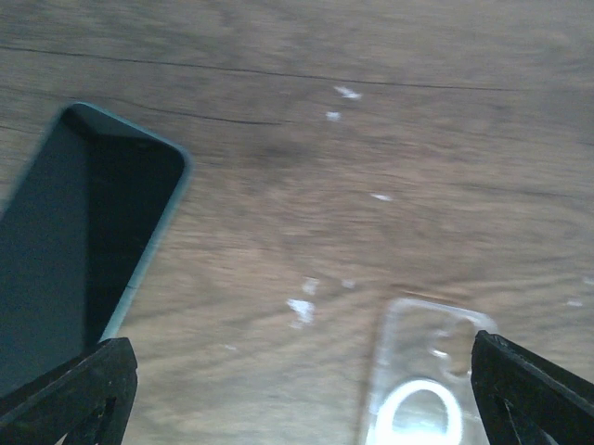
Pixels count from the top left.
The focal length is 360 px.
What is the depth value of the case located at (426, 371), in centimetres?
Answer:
About 23.1 centimetres
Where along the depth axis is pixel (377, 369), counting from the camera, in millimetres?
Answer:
About 223 millimetres
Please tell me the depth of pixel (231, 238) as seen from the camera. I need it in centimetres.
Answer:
About 20.7 centimetres
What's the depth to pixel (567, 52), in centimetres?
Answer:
About 28.7 centimetres
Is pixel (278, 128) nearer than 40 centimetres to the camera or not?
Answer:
Yes
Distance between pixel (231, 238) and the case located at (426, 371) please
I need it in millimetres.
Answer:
About 149 millimetres
